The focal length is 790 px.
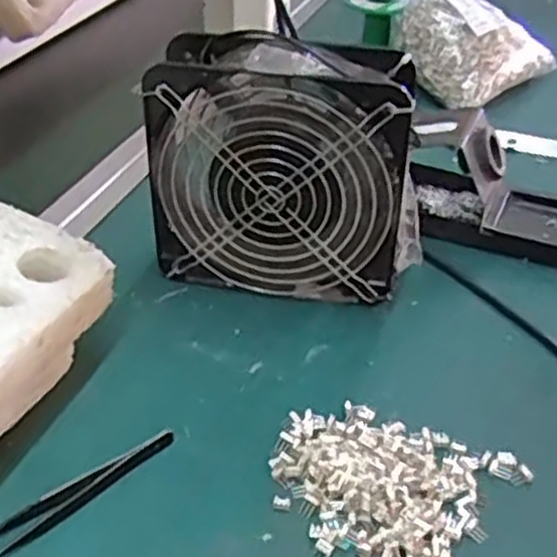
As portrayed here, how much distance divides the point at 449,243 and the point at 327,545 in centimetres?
25.3

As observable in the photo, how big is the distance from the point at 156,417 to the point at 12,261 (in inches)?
4.38

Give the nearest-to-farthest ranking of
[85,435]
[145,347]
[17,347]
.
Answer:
[17,347]
[85,435]
[145,347]

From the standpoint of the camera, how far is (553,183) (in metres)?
0.605

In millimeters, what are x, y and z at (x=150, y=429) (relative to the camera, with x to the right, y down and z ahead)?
(-67, 79, 418)

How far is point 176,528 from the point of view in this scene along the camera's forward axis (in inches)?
14.82

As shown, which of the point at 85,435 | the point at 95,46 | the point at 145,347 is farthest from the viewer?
the point at 95,46

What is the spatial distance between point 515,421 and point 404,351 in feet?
0.247

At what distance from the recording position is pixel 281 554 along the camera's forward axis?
14.30 inches

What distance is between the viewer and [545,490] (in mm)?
391

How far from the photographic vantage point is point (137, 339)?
467mm

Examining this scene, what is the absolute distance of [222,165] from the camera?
452mm

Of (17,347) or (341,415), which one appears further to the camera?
(341,415)

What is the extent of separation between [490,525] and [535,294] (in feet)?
0.607

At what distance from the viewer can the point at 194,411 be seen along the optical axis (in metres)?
0.427

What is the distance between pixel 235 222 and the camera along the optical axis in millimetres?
475

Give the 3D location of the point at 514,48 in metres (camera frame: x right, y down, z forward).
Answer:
(0.220, -0.214, 0.734)

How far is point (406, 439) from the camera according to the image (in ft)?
1.341

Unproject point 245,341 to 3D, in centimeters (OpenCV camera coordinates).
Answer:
(-1.9, 3.7, 47.2)

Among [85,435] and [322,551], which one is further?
[85,435]

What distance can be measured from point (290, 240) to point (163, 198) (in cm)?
8.1

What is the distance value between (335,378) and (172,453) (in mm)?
100

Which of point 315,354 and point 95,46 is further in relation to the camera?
point 95,46
